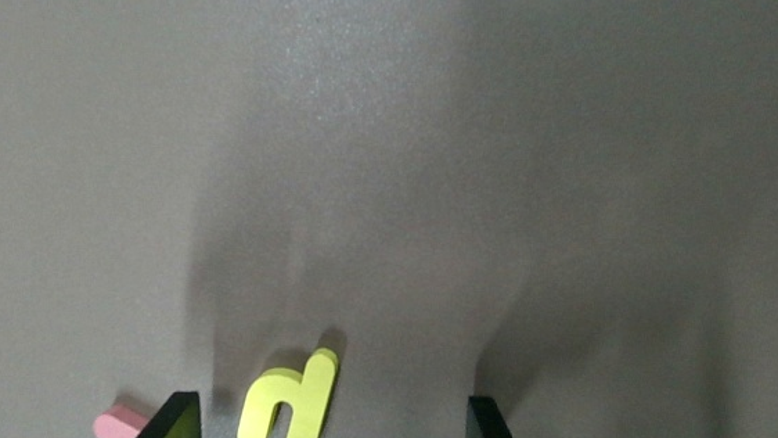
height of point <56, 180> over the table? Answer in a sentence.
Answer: It's 0 cm up.
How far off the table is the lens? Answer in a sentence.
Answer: The camera is at 15 cm.
